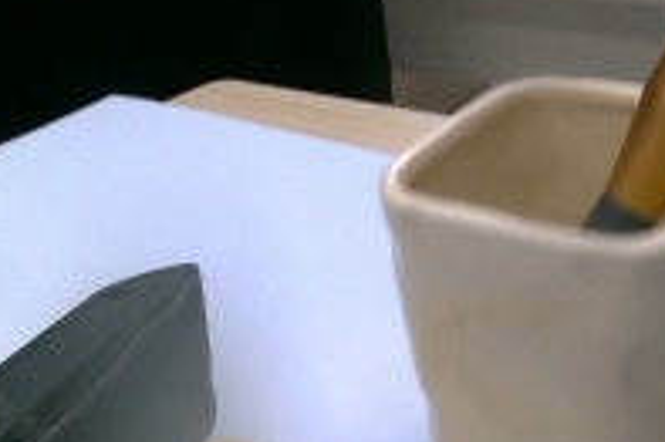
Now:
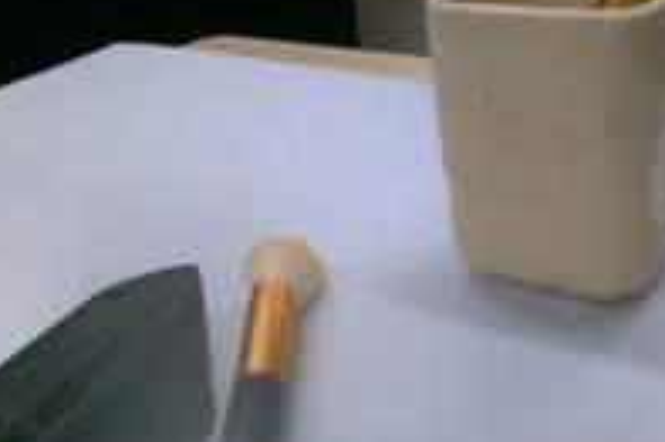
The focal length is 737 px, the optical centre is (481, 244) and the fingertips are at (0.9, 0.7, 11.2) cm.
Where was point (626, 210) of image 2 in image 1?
out of view
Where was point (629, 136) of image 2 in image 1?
[653, 395]
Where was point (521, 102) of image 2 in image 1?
[506, 334]
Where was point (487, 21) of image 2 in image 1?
[458, 235]
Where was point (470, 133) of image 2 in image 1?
[444, 353]
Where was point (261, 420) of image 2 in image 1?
out of view
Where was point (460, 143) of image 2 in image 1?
[434, 363]
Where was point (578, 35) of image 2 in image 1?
[580, 271]
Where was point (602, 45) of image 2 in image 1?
[612, 287]
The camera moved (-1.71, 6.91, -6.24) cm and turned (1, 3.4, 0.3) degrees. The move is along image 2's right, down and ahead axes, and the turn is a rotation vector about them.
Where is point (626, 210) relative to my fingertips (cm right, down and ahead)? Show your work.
Match in image 1: out of view, so can't triangulate
Depth ≈ 24.5 cm
Right of the camera = (x − centre x) × depth ÷ focal length = (626 − 481) × 24.5 ÷ 737 = 4.8 cm
Down from the camera = (y − centre y) × depth ÷ focal length = (210 − 244) × 24.5 ÷ 737 = -1.1 cm
Offset = (right, down, depth) − fingertips = (4.8, -1.1, 24.5) − (0.9, 0.7, 11.2) = (3.9, -1.8, 13.3) cm
Between the fingers? no
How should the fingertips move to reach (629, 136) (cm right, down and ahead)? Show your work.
Match in image 1: (653, 395)
Lens distortion: small
Without the rotation = (653, 395) rotated by (-1, -3.4, -0.3) degrees = (609, 406)
Disparity in y = 406 − 136 = 270 px
Pixels from centre = 406 − 244 = 162 px
Depth = (focal length × move down − pixels from centre × move ahead) ÷ disparity = (737 × 6.91 − 162 × (-6.24)) ÷ 270 = (5092.67 − (-1010.88)) ÷ 270 = 6103.55 ÷ 270 = 22.6 cm
Right of the camera = (x − centre x) × depth ÷ focal length = (629 − 481) × 22.6 ÷ 737 = 4.5 cm
Down from the camera = (y − centre y) × depth ÷ focal length = (136 − 244) × 22.6 ÷ 737 = -3.3 cm
Offset = (right, down, depth) − fingertips = (4.5, -3.3, 22.6) − (0.9, 0.7, 11.2) = (3.6, -4.0, 11.4) cm
Between the fingers? no
